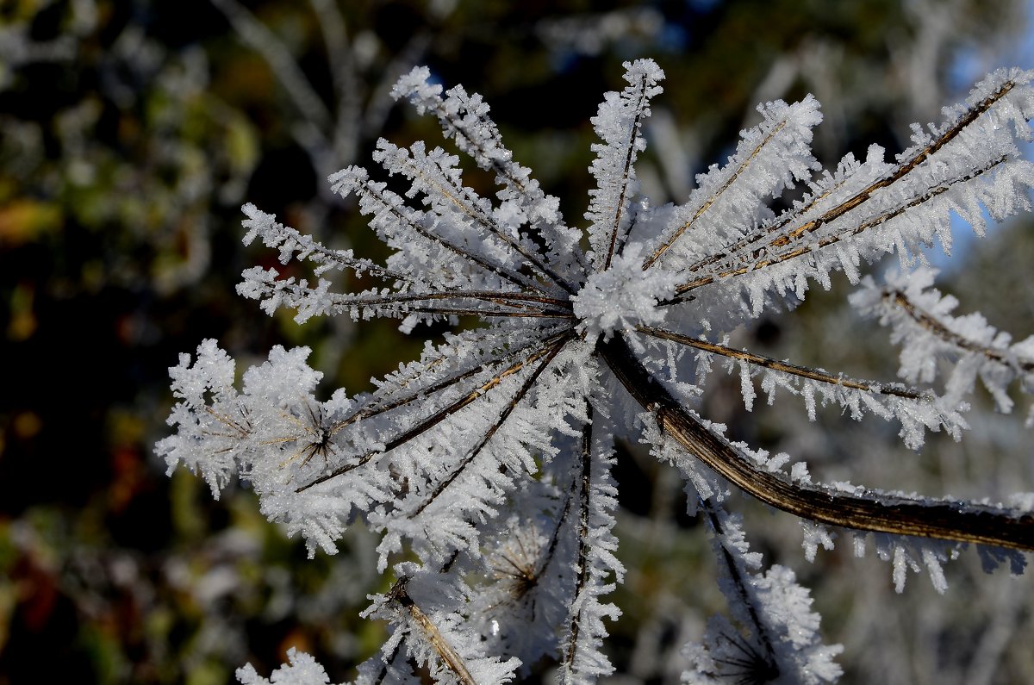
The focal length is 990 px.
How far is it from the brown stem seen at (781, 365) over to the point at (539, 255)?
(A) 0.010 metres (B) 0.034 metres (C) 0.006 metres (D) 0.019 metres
B
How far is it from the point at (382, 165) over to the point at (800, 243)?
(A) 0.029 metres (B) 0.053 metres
B
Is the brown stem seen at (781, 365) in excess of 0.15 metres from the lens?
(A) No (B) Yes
A
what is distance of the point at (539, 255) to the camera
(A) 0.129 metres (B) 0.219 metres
A
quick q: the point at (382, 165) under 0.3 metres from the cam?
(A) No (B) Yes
B
